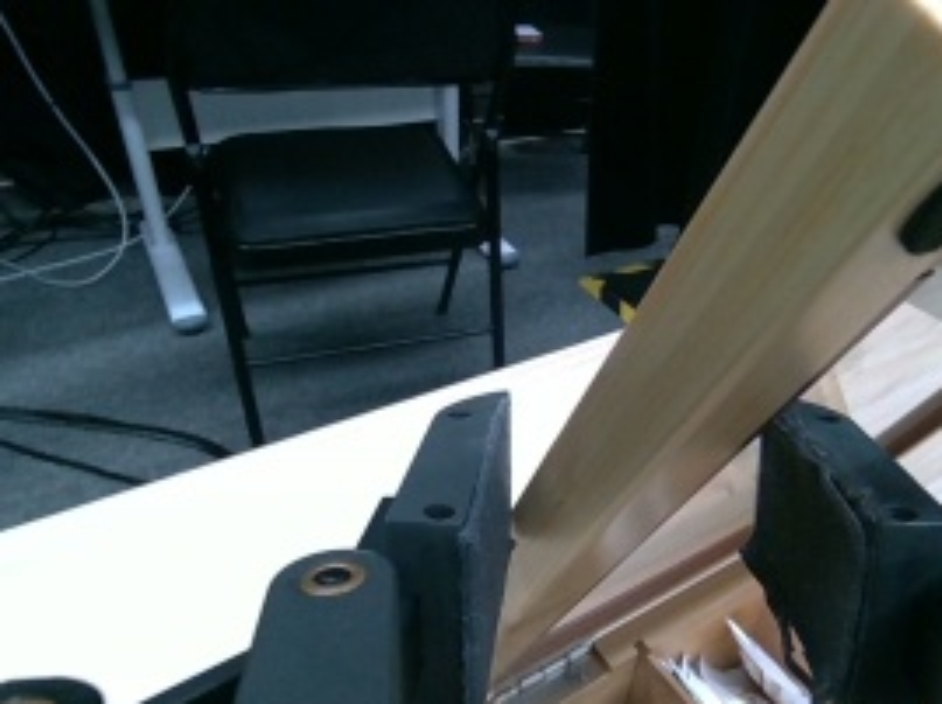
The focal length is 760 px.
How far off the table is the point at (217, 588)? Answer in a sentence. The point at (217, 588) is 0.0in above the table.
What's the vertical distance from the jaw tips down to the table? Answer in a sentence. To bring its tips level with the table, the hand must descend 8.2in.
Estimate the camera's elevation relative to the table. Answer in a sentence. The camera is 11.1in above the table.
